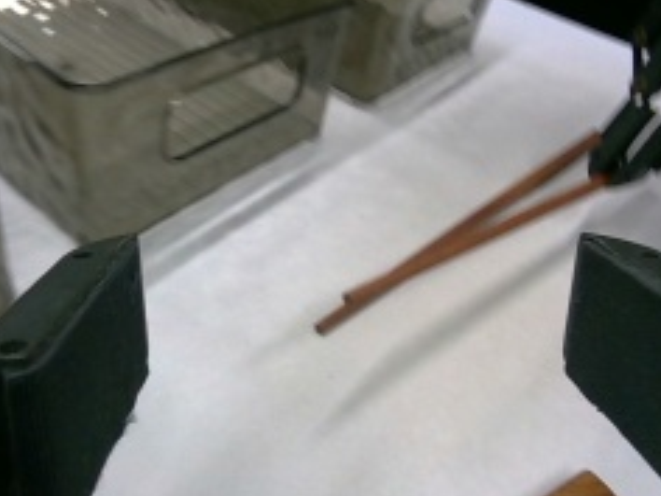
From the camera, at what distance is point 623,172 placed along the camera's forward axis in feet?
0.979

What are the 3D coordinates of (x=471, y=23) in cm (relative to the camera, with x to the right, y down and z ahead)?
(9.9, -15.8, 42.5)

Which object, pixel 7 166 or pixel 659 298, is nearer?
pixel 659 298

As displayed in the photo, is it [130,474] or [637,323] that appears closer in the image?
[637,323]

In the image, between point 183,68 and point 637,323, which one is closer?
point 637,323

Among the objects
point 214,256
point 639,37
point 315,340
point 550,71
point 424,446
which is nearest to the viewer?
point 424,446

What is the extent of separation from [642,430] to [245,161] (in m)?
0.224

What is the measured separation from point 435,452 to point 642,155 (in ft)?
0.589

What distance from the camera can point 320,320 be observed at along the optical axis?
238 mm

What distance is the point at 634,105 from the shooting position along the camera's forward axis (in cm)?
28.9

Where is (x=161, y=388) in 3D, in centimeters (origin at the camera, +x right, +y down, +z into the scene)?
(-5.7, 4.7, 20.3)

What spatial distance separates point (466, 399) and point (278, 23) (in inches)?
6.51

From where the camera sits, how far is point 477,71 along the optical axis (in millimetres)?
430

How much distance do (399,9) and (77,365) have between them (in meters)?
0.294

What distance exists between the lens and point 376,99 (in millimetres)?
365

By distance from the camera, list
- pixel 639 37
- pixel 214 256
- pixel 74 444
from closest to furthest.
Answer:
pixel 74 444
pixel 214 256
pixel 639 37

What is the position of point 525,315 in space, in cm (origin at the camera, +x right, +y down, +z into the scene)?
(8.3, 2.8, 26.3)

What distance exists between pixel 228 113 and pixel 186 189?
0.046m

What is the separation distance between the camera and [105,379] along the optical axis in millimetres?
82

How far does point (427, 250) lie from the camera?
0.278 m

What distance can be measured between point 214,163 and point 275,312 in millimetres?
74

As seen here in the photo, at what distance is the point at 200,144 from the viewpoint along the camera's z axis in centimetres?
26.1

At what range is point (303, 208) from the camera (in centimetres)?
28.5
